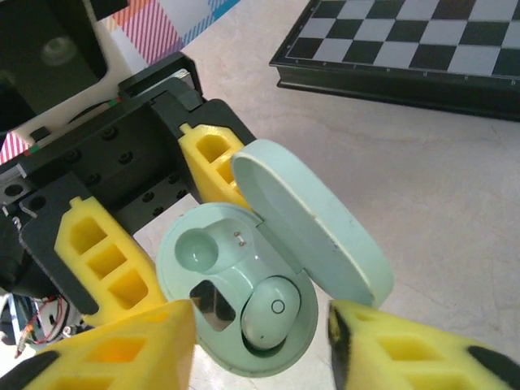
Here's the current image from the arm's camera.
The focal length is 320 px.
Q: To line up with the chessboard at [459, 45], does the gripper go right or left?
A: right
Q: Moving the chessboard at [459, 45] horizontally to reach the lid: right or left?
A: left
Q: Seen from the camera, does the lid appear closer or farther than the chessboard at [459, 45]?
A: closer
Q: which way does the lid move in the image to get to the chessboard at [459, 45], up or down?
A: up
